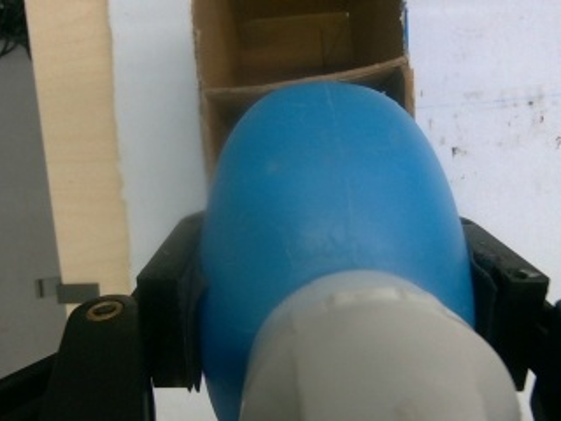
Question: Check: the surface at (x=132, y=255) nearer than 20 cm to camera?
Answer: no

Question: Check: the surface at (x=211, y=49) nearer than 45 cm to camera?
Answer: yes

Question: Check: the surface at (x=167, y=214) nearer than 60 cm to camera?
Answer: yes

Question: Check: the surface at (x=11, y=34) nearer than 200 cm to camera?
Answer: yes

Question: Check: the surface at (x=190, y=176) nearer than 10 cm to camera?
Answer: no

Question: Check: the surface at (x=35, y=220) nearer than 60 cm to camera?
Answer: no

